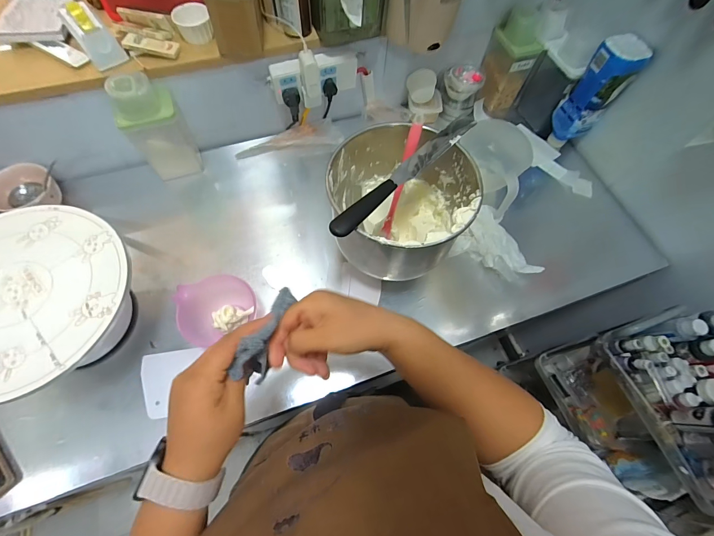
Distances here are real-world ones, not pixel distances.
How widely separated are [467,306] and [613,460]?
0.728 meters

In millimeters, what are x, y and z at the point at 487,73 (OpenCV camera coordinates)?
(336, -501, 858)

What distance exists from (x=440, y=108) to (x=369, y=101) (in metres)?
0.179

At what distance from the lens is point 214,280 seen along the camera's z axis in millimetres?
577

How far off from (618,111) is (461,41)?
0.399m

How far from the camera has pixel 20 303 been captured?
1.518 feet

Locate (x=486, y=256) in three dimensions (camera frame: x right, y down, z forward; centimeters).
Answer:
(25.9, -2.3, 66.6)

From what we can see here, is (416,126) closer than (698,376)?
Yes

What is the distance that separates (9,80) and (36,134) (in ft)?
0.317

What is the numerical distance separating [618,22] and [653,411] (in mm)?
794

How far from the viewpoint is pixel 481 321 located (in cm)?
140.2

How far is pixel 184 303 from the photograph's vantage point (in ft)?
1.846

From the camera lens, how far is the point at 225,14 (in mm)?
561

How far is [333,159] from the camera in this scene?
508mm

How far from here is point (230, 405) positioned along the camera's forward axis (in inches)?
11.36

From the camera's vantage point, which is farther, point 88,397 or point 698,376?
point 698,376

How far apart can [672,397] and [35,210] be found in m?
1.138

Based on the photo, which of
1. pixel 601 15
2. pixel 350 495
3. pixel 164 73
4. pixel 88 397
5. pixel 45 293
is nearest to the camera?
pixel 350 495

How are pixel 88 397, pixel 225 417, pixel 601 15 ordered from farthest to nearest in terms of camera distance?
pixel 601 15 > pixel 88 397 > pixel 225 417

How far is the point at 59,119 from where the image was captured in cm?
61.7

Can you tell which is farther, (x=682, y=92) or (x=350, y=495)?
(x=682, y=92)

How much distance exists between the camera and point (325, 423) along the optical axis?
1.094 feet

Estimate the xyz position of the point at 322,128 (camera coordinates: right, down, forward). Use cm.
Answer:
(-8.3, -33.7, 80.8)
